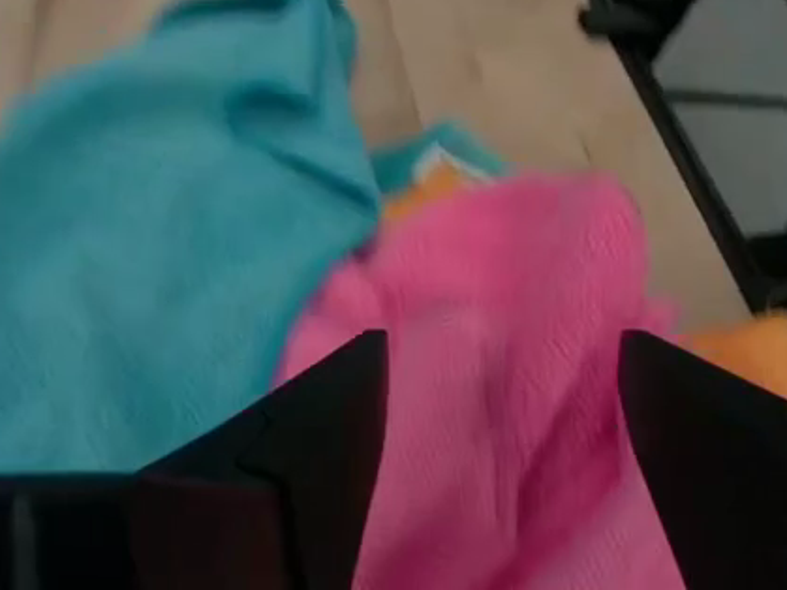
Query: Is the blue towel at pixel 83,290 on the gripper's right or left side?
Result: Left.
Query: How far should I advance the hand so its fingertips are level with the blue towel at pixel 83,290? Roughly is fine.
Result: 4 inches.
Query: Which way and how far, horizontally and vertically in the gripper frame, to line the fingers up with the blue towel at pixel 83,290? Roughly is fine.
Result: 6 inches left; 1 inch down.
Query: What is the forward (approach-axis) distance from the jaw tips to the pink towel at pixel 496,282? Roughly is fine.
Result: 3 inches.
